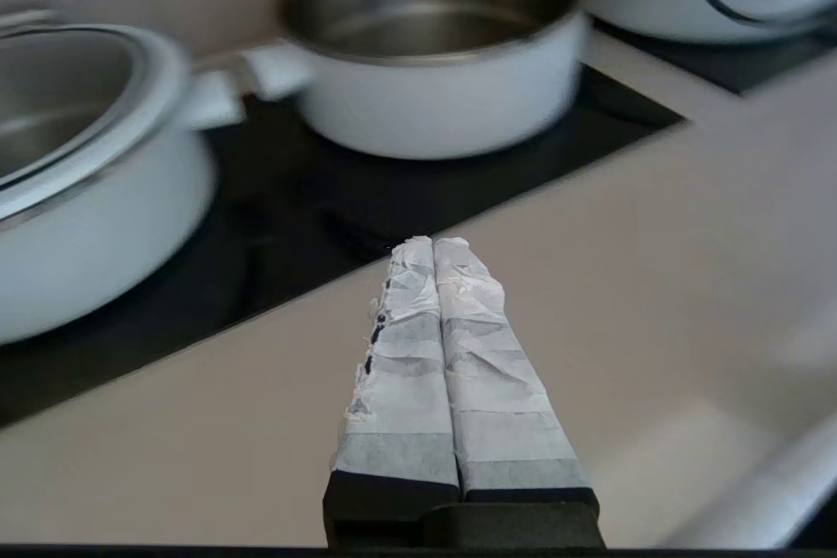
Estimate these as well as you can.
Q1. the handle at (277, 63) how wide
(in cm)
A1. approximately 5.3 cm

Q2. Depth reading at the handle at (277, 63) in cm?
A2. approximately 47.9 cm

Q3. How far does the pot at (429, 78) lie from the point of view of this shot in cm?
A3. approximately 43.3 cm

